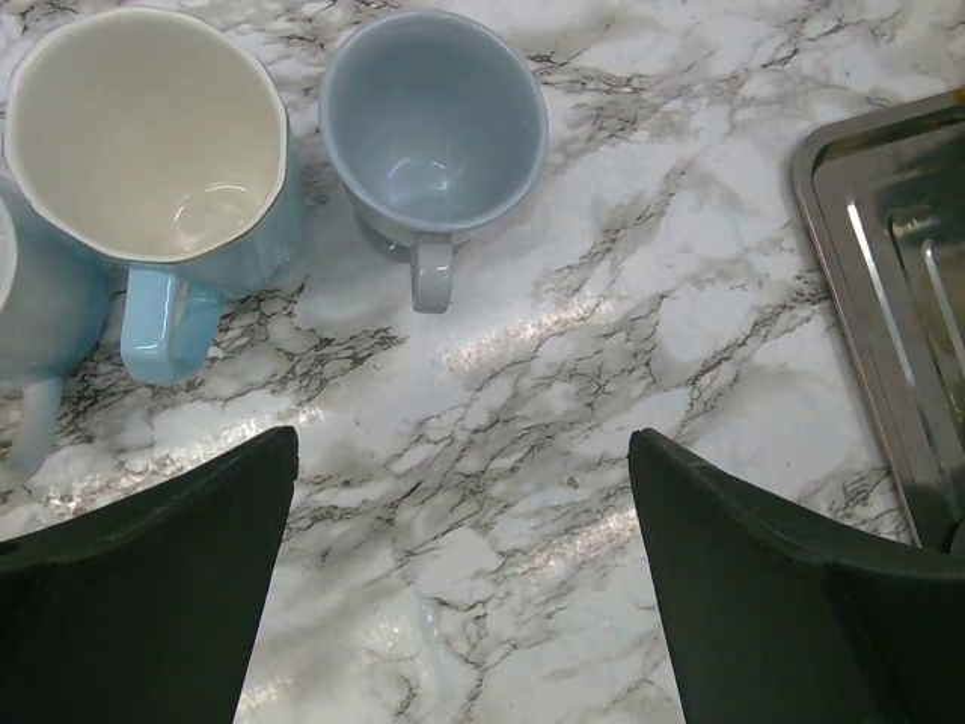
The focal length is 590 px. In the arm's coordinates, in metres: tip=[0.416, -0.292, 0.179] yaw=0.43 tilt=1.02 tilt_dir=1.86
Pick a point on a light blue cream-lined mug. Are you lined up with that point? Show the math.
Light blue cream-lined mug: pixel (148, 139)
Where the gripper would land if it went straight down: (407, 444)
Offset right in the picture ≈ -0.105 m
Offset up in the picture ≈ 0.114 m
Picture right, in the arm's axes = (cos(yaw), sin(yaw)) = (cos(0.43), sin(0.43)) = (0.909, 0.417)
Picture up, in the arm's axes = (-sin(yaw), cos(yaw)) = (-0.417, 0.909)
Move = offset right × picture right + offset up × picture up = -0.105 × (0.909, 0.417) + 0.114 × (-0.417, 0.909) = (-0.143, 0.060) m
New position = tip + move = (0.416, -0.292) + (-0.143, 0.060) = (0.273, -0.232) m
Length of the move = √((-0.143)² + 0.060²) = 0.155 m
Lined up (within 0.02 m)? 0.155 ≥ 0.02, so no
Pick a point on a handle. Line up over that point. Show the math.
Handle: pixel (162, 346)
Where the gripper would land if it went straight down: (407, 444)
Offset right in the picture ≈ -0.088 m
Offset up in the picture ≈ 0.031 m
Picture right, in the arm's axes = (cos(yaw), sin(yaw)) = (cos(0.43), sin(0.43)) = (0.909, 0.417)
Picture up, in the arm's axes = (-sin(yaw), cos(yaw)) = (-0.417, 0.909)
Move = offset right × picture right + offset up × picture up = -0.088 × (0.909, 0.417) + 0.031 × (-0.417, 0.909) = (-0.093, -0.009) m
New position = tip + move = (0.416, -0.292) + (-0.093, -0.009) = (0.323, -0.301) m
Length of the move = √((-0.093)² + (-0.009)²) = 0.093 m
Lined up already (within 0.02 m)? 0.093 ≥ 0.02, so no
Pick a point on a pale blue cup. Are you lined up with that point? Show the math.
Pale blue cup: pixel (430, 106)
Where the gripper would land if it went straight down: (407, 444)
Offset right in the picture ≈ 0.001 m
Offset up in the picture ≈ 0.142 m
Picture right, in the arm's axes = (cos(yaw), sin(yaw)) = (cos(0.43), sin(0.43)) = (0.909, 0.417)
Picture up, in the arm's axes = (-sin(yaw), cos(yaw)) = (-0.417, 0.909)
Move = offset right × picture right + offset up × picture up = 0.001 × (0.909, 0.417) + 0.142 × (-0.417, 0.909) = (-0.058, 0.129) m
New position = tip + move = (0.416, -0.292) + (-0.058, 0.129) = (0.358, -0.163) m
Length of the move = √((-0.058)² + 0.129²) = 0.141 m
Lined up (within 0.02 m)? 0.141 ≥ 0.02, so no
